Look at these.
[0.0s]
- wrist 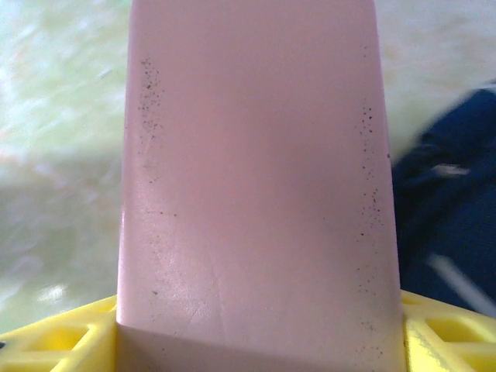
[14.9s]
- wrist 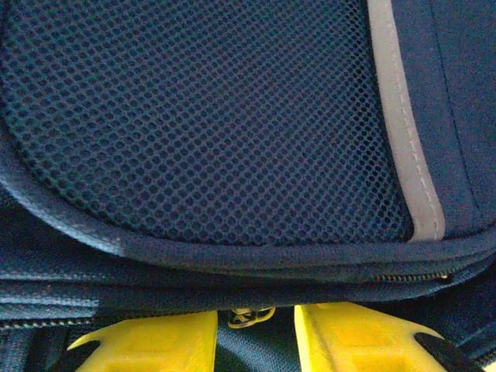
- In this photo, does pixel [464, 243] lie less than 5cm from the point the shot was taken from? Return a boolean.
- False
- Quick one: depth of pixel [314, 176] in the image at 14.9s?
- 9cm.
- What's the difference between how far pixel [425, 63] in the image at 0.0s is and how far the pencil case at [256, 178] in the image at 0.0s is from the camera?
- 27cm.
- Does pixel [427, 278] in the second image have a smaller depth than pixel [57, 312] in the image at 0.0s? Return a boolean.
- True
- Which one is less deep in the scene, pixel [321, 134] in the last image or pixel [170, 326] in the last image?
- Pixel [170, 326] in the last image.
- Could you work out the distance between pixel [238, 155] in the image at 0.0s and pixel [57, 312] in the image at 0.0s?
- 22cm.
